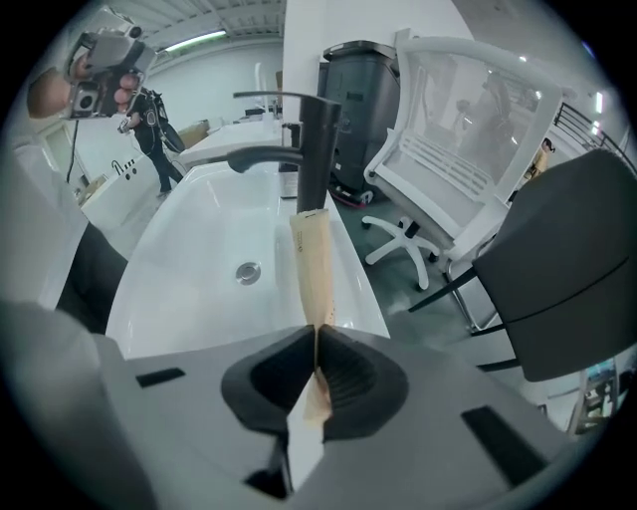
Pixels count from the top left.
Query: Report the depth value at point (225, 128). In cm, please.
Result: About 77.9 cm.
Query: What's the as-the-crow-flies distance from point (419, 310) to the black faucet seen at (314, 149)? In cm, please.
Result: Straight line: 79.2 cm.
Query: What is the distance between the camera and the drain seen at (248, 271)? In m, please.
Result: That's 0.329 m.
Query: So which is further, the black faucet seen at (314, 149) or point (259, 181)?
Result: Point (259, 181) is further.
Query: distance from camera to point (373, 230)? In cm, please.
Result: About 91.9 cm.
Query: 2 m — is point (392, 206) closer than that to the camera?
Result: Yes
